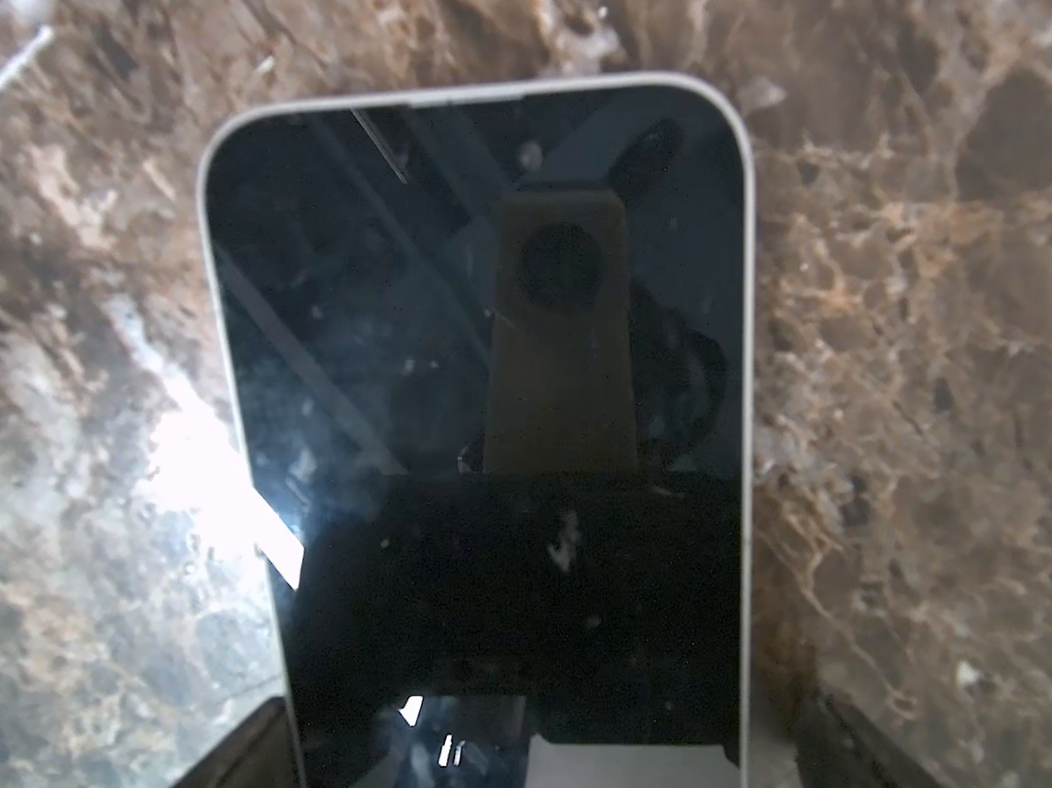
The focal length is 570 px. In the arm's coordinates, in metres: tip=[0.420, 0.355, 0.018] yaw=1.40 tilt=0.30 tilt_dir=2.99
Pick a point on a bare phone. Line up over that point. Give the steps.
Bare phone: at (478, 254)
Spot straight below the gripper: (547, 725)
Gap right in the picture ≈ -0.009 m
Gap up in the picture ≈ 0.071 m
Picture right, in the arm's axes = (cos(yaw), sin(yaw)) = (cos(1.40), sin(1.40)) = (0.170, 0.985)
Picture up, in the arm's axes = (-sin(yaw), cos(yaw)) = (-0.985, 0.170)
Move = gap right · picture right + gap up · picture up = -0.009 · (0.170, 0.985) + 0.071 · (-0.985, 0.170) = (-0.071, 0.003) m
Goal = tip + move = (0.420, 0.355) + (-0.071, 0.003) = (0.349, 0.358) m
Distance to move = √((-0.071)² + 0.003²) = 0.071 m
Lined up before moving (within 0.02 m)? 0.071 ≥ 0.02, so no
